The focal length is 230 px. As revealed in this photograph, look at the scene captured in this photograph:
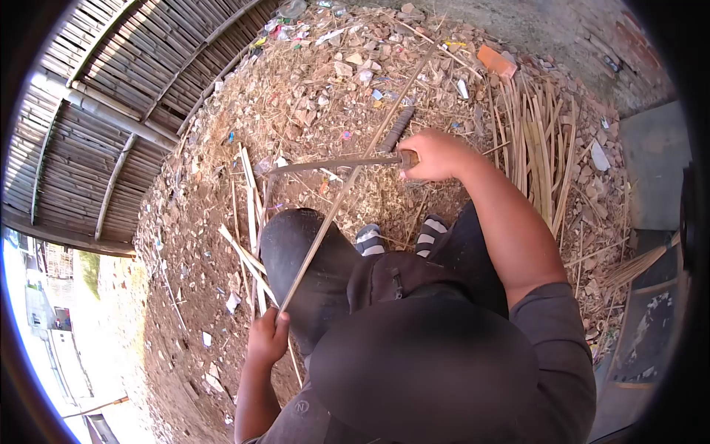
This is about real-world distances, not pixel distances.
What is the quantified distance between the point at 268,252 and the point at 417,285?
0.29 m

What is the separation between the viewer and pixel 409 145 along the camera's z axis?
0.36 m

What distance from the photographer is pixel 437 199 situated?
760 millimetres

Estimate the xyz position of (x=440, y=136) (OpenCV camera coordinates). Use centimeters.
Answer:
(14.0, -13.1, 32.4)

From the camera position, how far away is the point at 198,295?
0.97 metres

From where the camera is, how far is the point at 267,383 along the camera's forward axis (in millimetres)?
319

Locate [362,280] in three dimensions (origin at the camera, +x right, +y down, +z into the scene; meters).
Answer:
(0.016, 0.094, 0.336)

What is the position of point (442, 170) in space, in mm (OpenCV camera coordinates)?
(140, -74, 328)

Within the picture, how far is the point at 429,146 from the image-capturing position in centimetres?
33.0

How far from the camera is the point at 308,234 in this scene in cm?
42.9

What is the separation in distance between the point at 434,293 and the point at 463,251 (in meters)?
0.16

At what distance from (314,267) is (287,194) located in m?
0.59

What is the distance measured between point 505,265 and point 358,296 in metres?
0.22

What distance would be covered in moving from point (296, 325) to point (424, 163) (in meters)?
0.39

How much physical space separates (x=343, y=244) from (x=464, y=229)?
237 mm

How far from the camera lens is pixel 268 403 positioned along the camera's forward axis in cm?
29.9

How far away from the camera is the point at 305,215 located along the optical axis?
1.463 feet

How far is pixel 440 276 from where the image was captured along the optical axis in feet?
1.00
